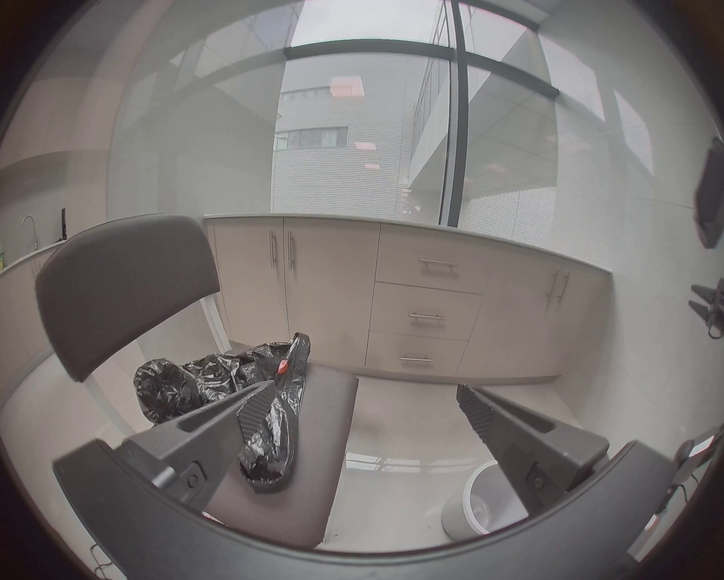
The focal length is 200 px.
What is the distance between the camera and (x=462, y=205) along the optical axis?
104.2 centimetres

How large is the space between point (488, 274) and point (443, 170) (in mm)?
719

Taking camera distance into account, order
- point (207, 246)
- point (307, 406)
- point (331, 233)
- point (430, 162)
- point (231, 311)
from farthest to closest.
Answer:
point (430, 162) → point (231, 311) → point (331, 233) → point (207, 246) → point (307, 406)

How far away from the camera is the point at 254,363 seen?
12.14 inches

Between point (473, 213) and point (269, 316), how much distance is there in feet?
4.206

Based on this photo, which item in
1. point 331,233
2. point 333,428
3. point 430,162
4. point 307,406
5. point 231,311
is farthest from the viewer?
point 430,162

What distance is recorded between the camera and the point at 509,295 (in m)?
0.695

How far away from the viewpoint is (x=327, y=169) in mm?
1088

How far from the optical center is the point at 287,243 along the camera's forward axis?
2.389ft

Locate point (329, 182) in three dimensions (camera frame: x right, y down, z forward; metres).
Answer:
(-0.195, -0.675, 1.118)

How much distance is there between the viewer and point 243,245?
75.2cm

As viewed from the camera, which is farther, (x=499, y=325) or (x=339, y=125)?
(x=339, y=125)

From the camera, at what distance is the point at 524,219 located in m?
1.005

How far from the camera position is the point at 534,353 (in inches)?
30.56

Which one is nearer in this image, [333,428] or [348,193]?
[333,428]

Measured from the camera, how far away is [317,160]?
1075mm

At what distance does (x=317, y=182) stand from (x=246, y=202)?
0.457 metres

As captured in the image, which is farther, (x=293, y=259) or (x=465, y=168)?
(x=465, y=168)

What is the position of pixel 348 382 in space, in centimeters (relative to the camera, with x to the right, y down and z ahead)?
(-2.9, 20.6, 41.7)

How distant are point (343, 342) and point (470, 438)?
28.20 inches

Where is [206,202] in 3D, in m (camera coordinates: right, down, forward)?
(-0.709, -0.406, 0.702)

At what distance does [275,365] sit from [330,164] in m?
1.178

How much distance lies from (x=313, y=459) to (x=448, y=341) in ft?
2.379
